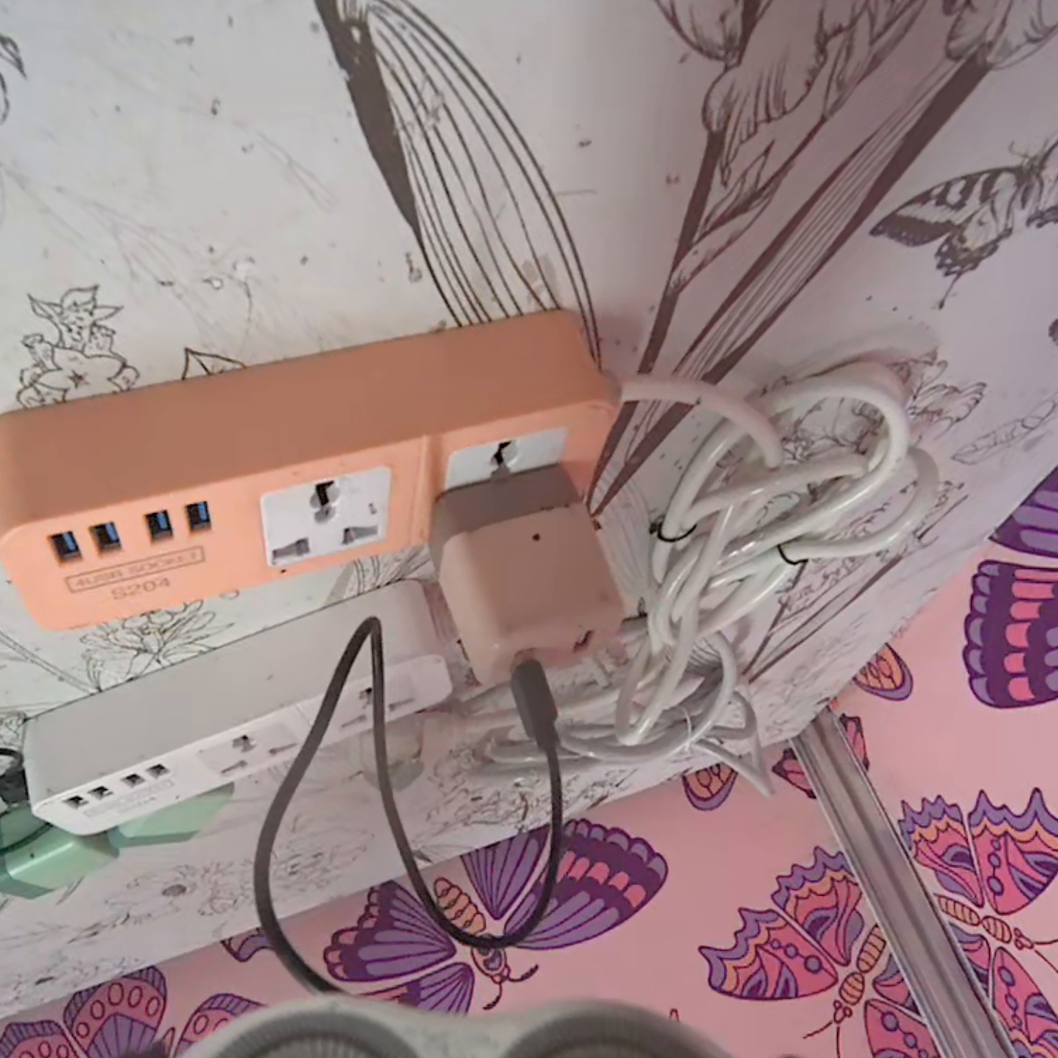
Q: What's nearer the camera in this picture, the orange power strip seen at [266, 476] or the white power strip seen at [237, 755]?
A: the orange power strip
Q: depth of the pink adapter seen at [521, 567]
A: approx. 251 millimeters
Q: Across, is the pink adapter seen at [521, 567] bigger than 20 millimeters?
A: yes
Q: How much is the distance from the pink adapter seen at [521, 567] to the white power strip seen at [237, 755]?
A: approx. 164 millimeters
